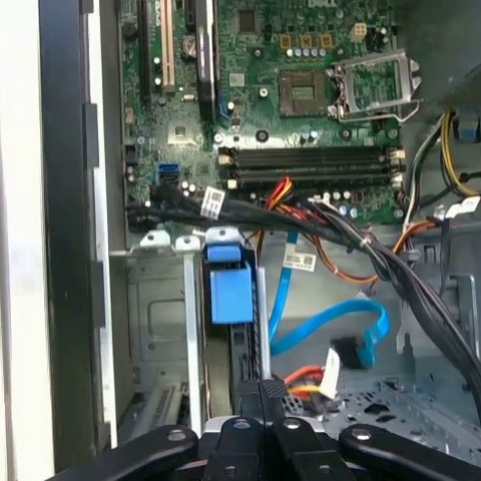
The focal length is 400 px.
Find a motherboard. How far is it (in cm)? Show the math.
Pixel: (249, 92)
Edge pixels: (124, 112), (394, 112)
Size in pixels = 394 - 124 = 270 px
Real size: about 23.6 cm
Distance = focal length * real size / size in pixels = 400 * 23.6 / 270 = 35.0 cm
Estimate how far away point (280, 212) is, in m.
0.277
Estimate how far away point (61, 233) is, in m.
0.183
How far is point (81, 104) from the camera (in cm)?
18.6
